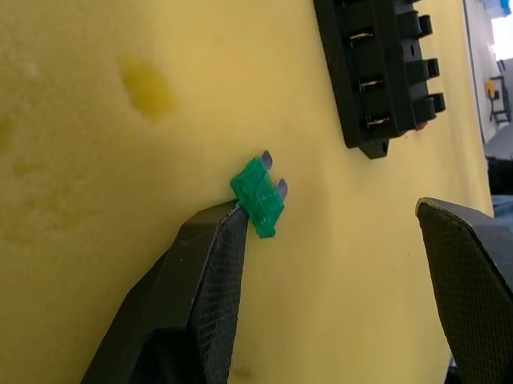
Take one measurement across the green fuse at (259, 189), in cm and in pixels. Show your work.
Actual size ≈ 1.6 cm
Opposite edges: (246, 165), (277, 221)
Size in the image = sqrt((277 - 246)^2 + (221 - 165)^2) = 64 px
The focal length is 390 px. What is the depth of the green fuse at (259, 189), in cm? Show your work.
Distance = focal length * actual size / size in the image = 390 * 1.6 / 64 = 9.8 cm
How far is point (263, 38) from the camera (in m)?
0.117
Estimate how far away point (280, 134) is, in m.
0.119
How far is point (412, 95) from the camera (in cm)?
14.6
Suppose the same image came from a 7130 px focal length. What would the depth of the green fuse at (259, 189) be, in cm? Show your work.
Distance = focal length * actual size / size in the image = 7130 * 1.6 / 64 = 178.2 cm
